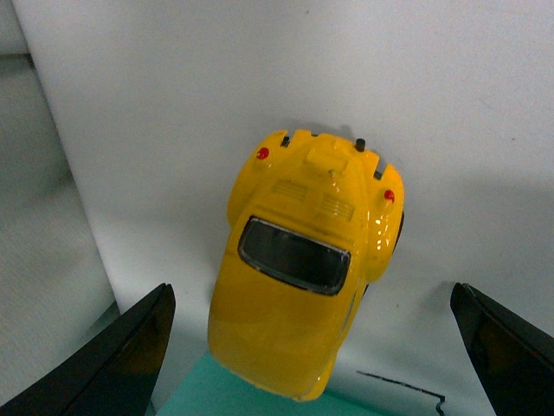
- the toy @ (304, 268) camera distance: 7.7 centimeters
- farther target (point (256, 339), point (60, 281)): point (60, 281)
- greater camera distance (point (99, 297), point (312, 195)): point (99, 297)
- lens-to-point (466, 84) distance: 7.2 centimeters
